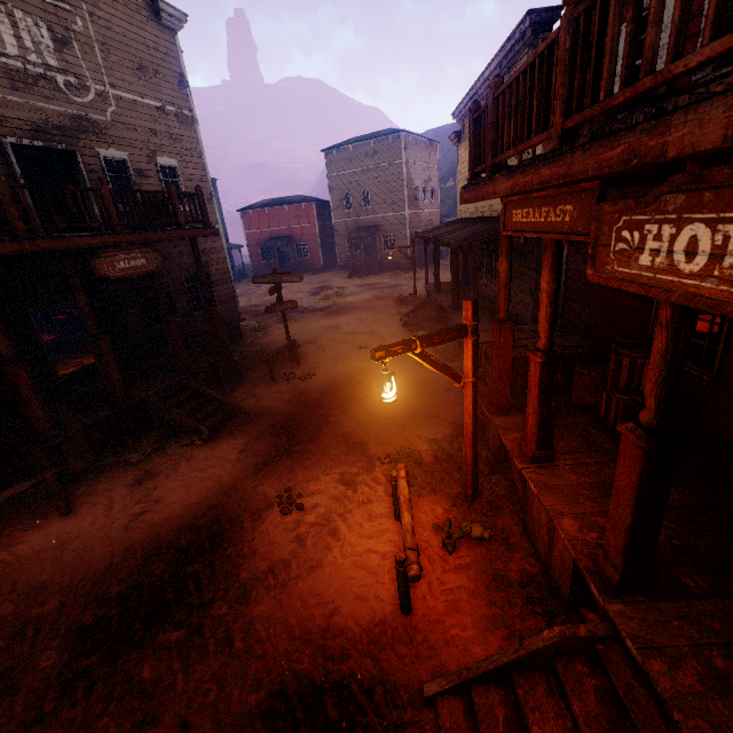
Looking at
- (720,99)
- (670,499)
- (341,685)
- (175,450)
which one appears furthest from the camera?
(175,450)

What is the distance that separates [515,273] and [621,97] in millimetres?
10554

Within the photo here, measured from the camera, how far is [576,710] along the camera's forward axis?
2.96m

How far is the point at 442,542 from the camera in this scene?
16.2 ft

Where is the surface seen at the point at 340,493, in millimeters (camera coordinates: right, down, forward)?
(-468, 2297, 6652)

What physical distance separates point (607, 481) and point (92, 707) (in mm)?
6531

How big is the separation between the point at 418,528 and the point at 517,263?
9579 mm

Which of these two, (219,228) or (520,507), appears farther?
(219,228)

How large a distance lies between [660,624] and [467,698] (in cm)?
187

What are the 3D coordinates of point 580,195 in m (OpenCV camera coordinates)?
(1.59, -1.27, 2.72)

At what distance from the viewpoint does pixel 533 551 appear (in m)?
5.11

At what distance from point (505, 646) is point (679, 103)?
490 centimetres

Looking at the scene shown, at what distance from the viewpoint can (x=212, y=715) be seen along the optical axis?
147 inches

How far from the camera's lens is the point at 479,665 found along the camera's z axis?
11.4 feet

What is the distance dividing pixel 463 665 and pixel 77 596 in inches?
209

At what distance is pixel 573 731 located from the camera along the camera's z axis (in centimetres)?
298

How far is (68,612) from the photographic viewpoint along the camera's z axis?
196 inches

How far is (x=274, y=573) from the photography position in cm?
523

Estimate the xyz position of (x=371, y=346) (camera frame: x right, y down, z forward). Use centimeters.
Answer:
(20, -79, 1441)

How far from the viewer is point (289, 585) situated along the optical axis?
16.4 ft

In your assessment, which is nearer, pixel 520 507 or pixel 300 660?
pixel 300 660

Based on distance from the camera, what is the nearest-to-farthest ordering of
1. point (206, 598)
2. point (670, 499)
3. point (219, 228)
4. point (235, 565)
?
point (670, 499), point (206, 598), point (235, 565), point (219, 228)

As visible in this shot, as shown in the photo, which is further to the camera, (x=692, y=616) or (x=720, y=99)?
(x=692, y=616)
